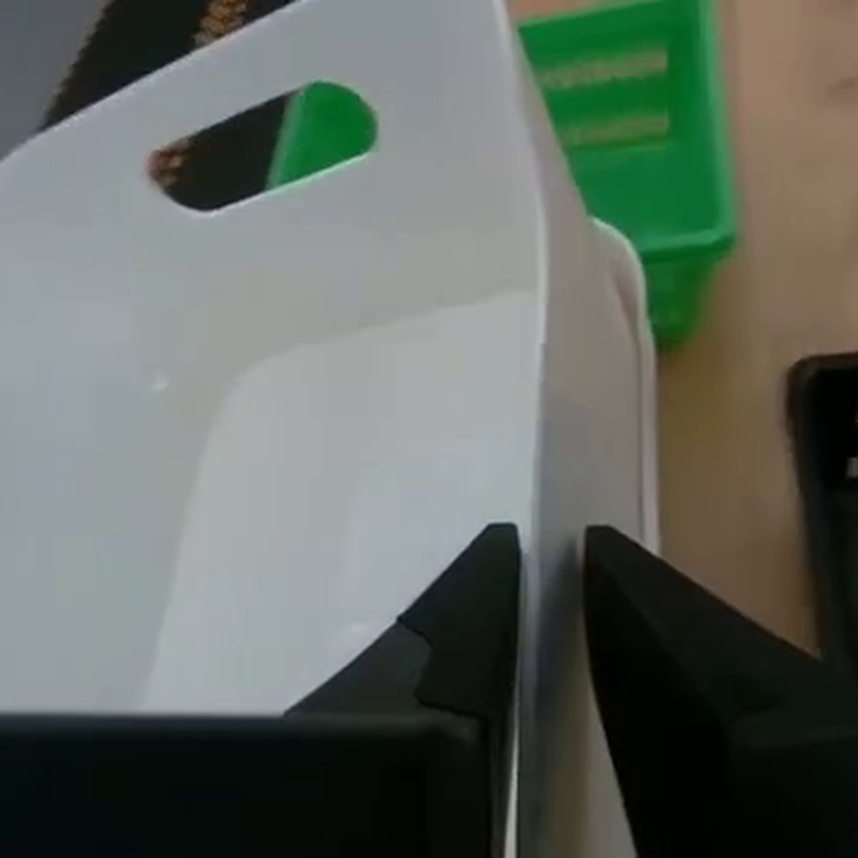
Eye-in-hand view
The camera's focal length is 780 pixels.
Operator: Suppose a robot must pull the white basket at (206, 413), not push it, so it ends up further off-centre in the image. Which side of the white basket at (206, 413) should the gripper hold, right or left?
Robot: left
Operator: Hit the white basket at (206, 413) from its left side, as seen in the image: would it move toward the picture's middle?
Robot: yes
